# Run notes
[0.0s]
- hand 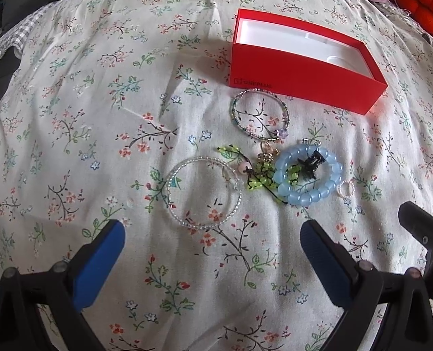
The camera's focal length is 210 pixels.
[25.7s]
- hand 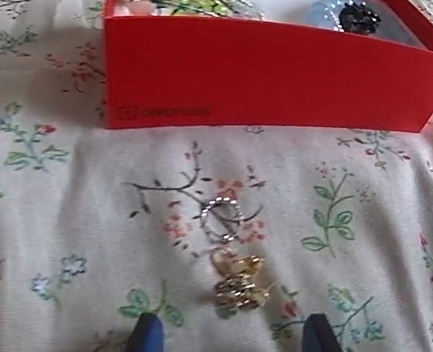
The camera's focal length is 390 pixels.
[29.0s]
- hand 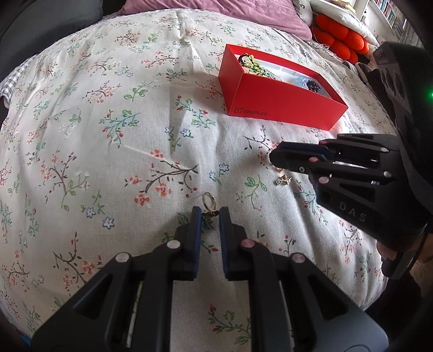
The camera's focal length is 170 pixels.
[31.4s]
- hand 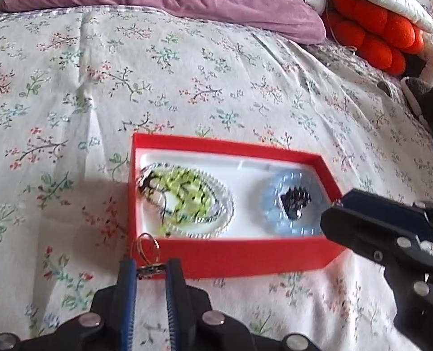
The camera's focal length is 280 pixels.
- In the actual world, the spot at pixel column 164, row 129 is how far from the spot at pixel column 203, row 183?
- 9.8 cm
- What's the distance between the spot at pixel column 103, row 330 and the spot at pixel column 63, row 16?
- 48.2 cm
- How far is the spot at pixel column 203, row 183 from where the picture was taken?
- 21.1 cm
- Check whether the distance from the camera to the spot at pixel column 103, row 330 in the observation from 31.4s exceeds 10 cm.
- No
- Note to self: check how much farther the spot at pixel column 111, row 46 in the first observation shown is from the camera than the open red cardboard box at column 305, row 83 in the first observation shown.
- 5.1 cm
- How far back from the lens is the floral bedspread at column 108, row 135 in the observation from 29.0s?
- 13.7 cm
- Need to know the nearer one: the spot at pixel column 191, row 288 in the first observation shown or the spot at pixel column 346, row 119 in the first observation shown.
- The spot at pixel column 191, row 288 in the first observation shown
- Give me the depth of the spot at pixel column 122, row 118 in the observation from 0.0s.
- 19.0 cm
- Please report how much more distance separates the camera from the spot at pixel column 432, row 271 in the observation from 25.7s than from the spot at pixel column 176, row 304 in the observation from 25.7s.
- 2.4 cm
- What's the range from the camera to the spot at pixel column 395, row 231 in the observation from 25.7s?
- 15.9 cm
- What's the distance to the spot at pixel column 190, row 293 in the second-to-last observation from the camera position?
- 9.1 cm
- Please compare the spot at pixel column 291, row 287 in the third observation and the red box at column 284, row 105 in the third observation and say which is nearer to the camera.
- The spot at pixel column 291, row 287 in the third observation
